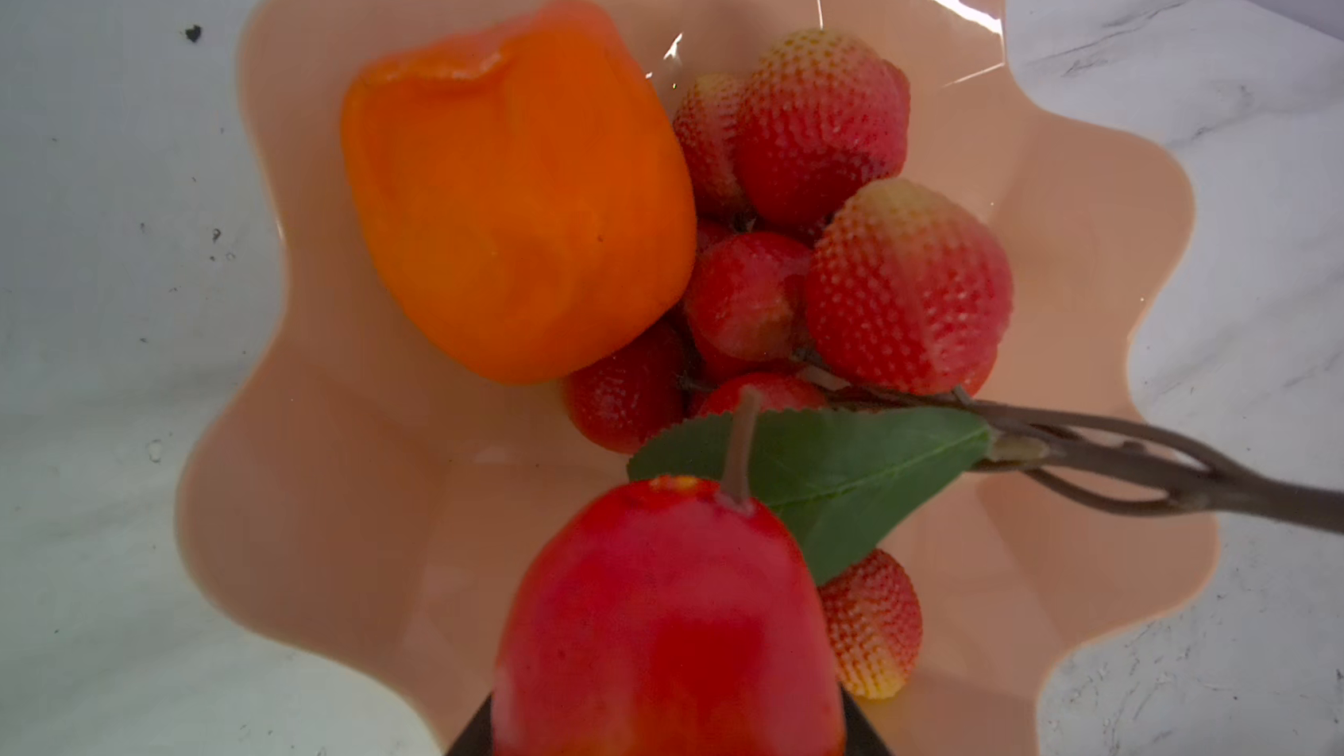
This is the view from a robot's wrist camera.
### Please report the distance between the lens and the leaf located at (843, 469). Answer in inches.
Approximately 3.8in.

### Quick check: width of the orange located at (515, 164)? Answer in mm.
My estimate is 65mm.

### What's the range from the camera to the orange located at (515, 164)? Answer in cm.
About 9.4cm from the camera.

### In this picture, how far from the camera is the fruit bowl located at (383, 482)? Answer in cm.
It's roughly 12.5cm from the lens.

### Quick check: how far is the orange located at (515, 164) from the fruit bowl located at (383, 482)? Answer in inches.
That's roughly 3.0in.

